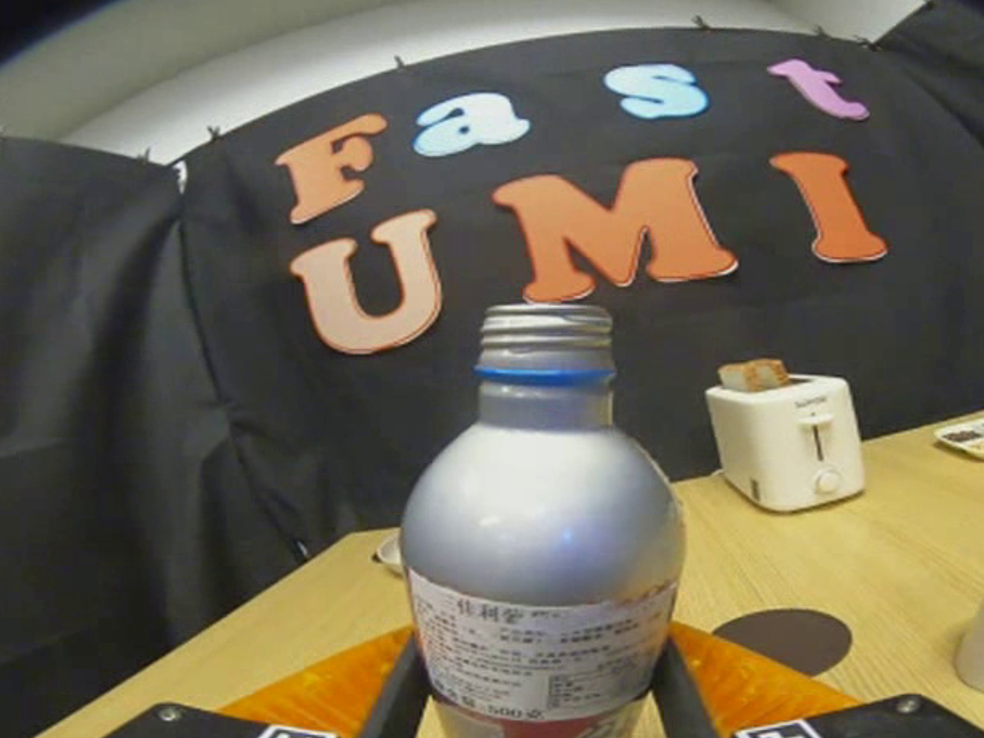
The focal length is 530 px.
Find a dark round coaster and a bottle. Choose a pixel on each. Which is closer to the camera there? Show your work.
Dark round coaster: at (783, 640), depth: about 31.4 cm
Bottle: at (542, 571), depth: about 9.5 cm
Comparison: 9.5 < 31.4
Closer: bottle
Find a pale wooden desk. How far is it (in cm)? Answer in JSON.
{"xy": [930, 537], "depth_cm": 36.5}
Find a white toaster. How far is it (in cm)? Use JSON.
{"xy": [785, 441], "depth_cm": 51.9}
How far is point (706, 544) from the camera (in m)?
0.54
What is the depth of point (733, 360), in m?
0.82
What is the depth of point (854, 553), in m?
0.40
